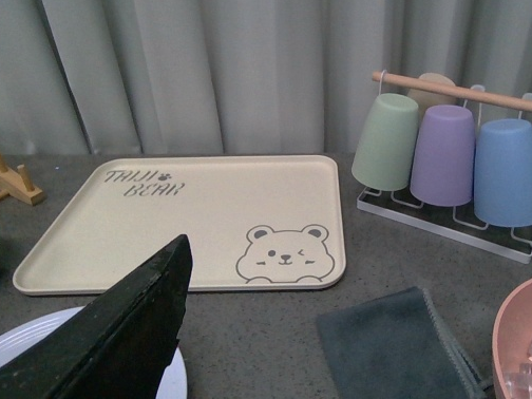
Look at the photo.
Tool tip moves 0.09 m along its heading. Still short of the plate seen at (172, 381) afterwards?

yes

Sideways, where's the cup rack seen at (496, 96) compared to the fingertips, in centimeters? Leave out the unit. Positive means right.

19.5

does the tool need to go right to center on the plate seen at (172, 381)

no

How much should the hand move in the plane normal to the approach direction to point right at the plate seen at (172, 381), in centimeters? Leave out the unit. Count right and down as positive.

-13.1, 26.5

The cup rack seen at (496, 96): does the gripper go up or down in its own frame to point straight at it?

down

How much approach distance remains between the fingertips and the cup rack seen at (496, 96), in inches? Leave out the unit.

15.1

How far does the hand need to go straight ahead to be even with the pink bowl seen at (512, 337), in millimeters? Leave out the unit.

146

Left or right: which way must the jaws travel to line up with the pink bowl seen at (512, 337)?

right

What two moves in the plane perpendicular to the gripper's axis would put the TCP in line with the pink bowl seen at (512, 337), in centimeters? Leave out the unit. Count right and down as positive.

14.8, 23.6

